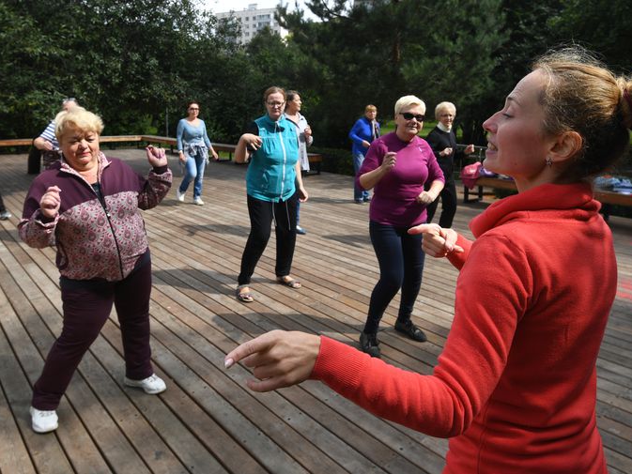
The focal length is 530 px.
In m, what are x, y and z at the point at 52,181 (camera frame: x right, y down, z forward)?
(-1.34, -0.28, 2.73)

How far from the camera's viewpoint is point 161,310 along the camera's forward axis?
4.76m

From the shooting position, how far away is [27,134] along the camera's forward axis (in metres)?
20.6

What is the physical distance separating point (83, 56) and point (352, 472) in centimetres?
1084

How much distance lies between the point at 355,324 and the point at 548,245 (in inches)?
137

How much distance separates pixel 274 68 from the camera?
1501 centimetres

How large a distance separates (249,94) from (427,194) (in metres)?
17.6

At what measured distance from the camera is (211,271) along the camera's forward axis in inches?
231

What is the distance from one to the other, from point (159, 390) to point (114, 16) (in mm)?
10685

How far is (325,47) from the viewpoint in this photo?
14.1m

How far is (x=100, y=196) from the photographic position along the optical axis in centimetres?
284

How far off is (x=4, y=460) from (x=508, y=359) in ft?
8.82

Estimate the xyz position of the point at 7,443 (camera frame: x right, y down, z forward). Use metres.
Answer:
(-1.63, 1.09, 2.86)

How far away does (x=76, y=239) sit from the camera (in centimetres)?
276

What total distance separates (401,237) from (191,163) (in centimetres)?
655

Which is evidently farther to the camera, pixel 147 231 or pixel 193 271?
pixel 147 231

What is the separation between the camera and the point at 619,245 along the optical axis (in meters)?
7.11

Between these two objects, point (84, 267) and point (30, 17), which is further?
point (30, 17)

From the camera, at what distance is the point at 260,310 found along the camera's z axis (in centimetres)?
473

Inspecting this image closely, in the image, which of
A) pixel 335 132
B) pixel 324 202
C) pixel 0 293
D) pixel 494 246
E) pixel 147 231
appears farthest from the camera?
pixel 335 132

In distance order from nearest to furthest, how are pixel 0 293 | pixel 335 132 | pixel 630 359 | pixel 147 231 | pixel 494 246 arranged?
pixel 494 246
pixel 630 359
pixel 0 293
pixel 147 231
pixel 335 132

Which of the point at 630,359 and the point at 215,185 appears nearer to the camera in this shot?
the point at 630,359

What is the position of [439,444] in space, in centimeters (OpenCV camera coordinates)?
(67, 111, 284)
